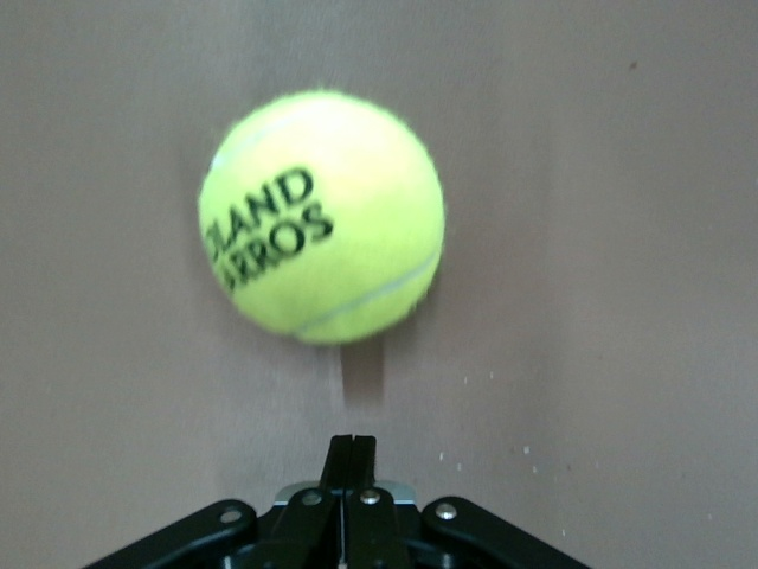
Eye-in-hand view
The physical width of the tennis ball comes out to 6 centimeters.
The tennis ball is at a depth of 10 centimeters.
